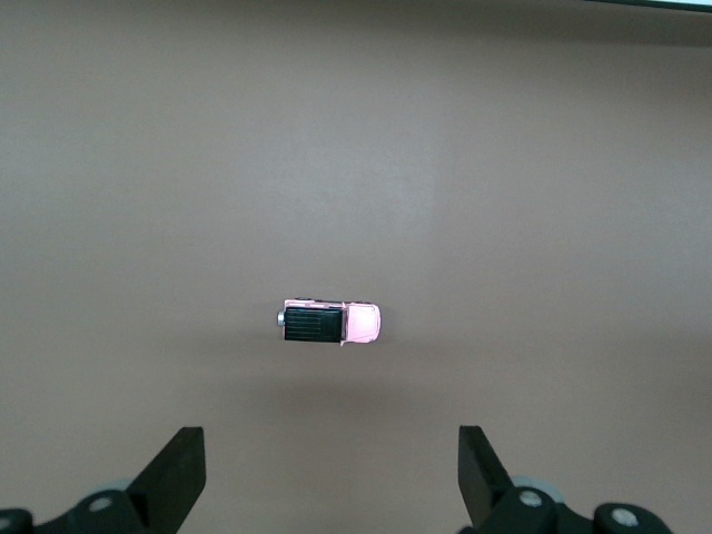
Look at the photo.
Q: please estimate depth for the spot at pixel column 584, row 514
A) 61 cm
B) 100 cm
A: A
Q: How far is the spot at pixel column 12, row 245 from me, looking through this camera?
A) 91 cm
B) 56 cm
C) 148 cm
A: B
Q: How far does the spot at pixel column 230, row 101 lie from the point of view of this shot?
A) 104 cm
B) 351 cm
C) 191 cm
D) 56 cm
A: D
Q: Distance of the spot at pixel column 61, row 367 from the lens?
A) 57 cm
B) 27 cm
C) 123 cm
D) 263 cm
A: A
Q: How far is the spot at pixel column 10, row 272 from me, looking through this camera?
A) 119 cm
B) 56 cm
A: B
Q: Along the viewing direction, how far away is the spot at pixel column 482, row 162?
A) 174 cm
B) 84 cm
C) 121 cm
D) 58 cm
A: D
